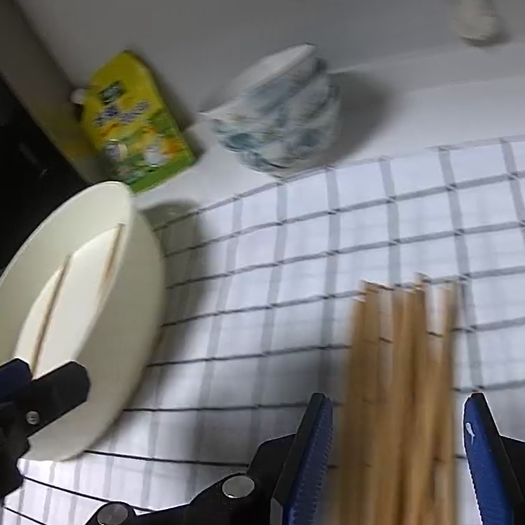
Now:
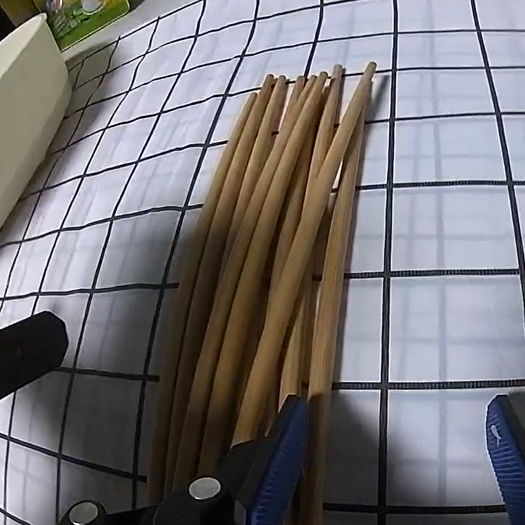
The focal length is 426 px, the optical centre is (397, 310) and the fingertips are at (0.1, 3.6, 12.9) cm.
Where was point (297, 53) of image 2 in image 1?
[380, 253]
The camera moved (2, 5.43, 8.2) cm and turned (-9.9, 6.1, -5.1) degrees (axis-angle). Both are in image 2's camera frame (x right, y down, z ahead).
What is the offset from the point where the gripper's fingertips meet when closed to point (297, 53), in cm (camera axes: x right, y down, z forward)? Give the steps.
In image 1: (380, 253)
Lens distortion: too large to triangulate
Estimated depth ≈ 20.6 cm
Right of the camera ≈ -5.7 cm
Down from the camera ≈ -14.7 cm
Offset = (right, down, depth) - fingertips = (-5.7, -14.7, 20.6) - (0.1, 3.6, 12.9) = (-5.8, -18.3, 7.7) cm
Between the fingers? no
